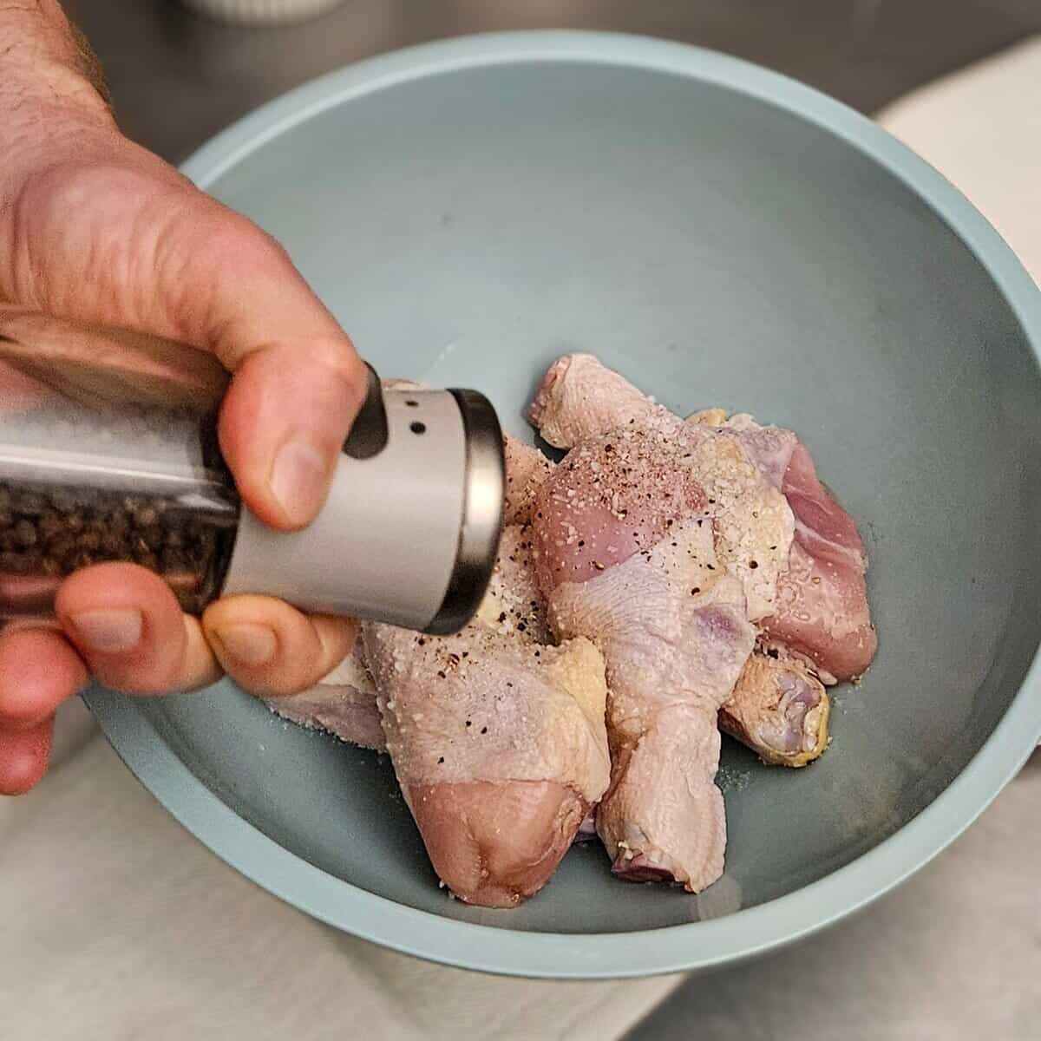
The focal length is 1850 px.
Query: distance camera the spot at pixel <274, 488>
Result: 14.2 inches
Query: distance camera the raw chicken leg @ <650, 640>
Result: 18.0 inches
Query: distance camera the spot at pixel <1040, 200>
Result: 22.8 inches
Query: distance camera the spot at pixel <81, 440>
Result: 14.7 inches
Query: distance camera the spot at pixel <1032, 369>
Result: 18.3 inches
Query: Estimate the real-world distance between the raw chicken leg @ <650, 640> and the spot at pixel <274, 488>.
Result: 5.1 inches
